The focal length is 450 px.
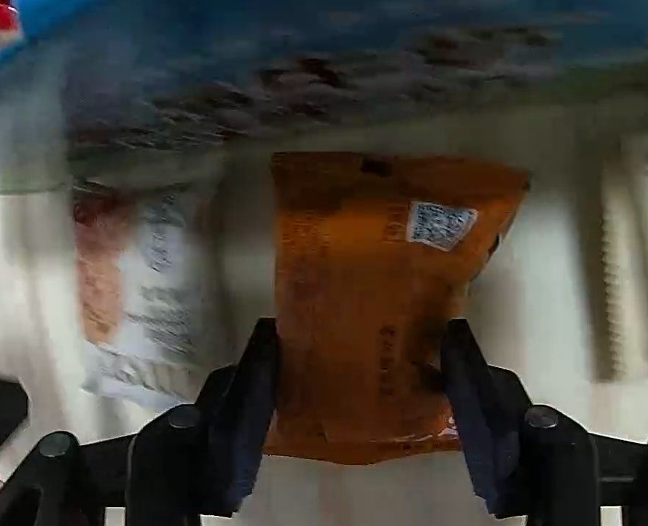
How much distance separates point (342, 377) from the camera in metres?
0.129

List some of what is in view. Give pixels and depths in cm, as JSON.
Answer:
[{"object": "orange snack packet", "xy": [364, 245], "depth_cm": 12.3}]

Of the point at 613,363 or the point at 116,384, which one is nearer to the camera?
the point at 613,363

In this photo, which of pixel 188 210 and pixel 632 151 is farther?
pixel 188 210

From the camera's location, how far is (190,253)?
0.521ft

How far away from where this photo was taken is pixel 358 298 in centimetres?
12.5

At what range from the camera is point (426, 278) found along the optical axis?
4.78 inches

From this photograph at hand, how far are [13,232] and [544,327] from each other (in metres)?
0.282

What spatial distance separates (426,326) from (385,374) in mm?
19

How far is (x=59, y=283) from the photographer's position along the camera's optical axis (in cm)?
21.5

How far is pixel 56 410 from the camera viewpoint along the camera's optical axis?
22.7cm

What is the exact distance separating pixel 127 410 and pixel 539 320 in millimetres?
194

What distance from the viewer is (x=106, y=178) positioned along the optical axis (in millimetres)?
169

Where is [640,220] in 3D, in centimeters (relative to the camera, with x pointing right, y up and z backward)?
(9.5, 1.1, -11.2)

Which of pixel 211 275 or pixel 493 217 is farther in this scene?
pixel 211 275

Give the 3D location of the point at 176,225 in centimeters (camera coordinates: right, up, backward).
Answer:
(-5.4, 1.3, -15.9)

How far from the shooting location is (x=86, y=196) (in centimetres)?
17.4

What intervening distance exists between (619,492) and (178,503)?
79 millimetres
